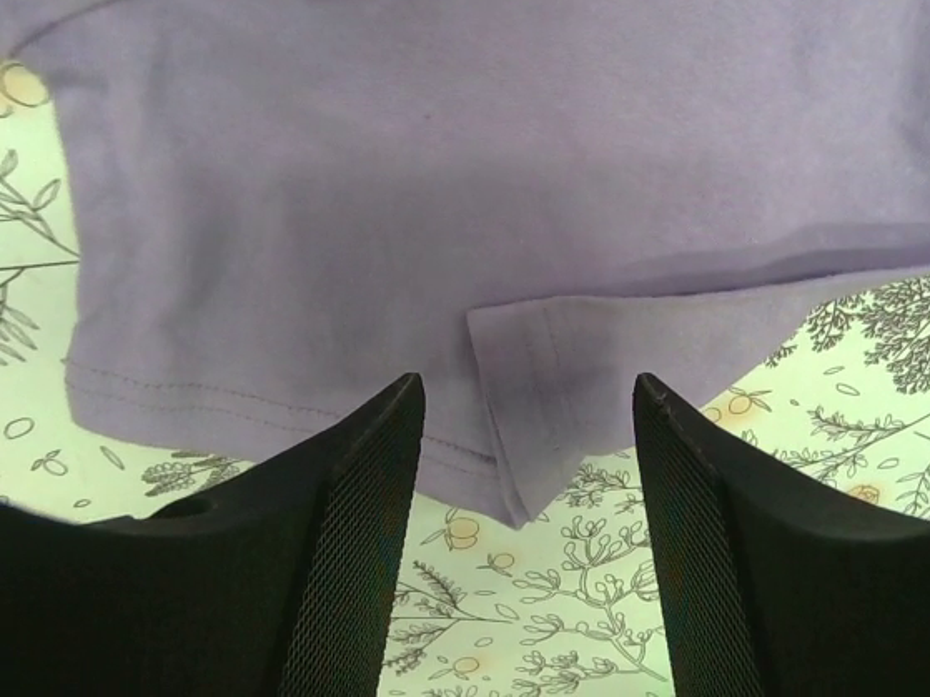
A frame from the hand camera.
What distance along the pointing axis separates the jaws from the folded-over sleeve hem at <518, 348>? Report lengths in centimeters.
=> The folded-over sleeve hem at <518, 348> is 1.8 cm ahead.
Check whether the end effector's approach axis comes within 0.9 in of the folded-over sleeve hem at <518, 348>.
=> yes
